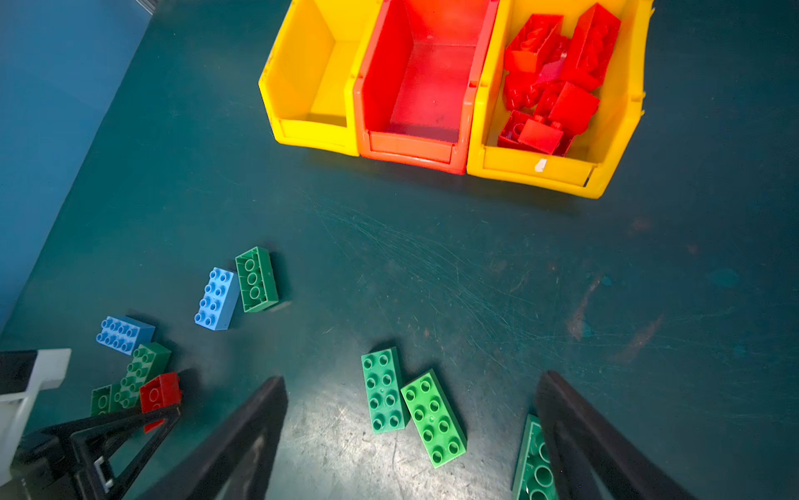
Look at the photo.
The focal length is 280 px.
As the wrist camera sees it, which direction, left or right, takes the gripper away from contact with the small white scrap seen at 540,165?
[A] left [B] right
=> [A]
Pushed sideways the long way to the frame's border, which border does the small white scrap seen at 540,165 hit, left or right?
[A] left [B] right
=> [A]
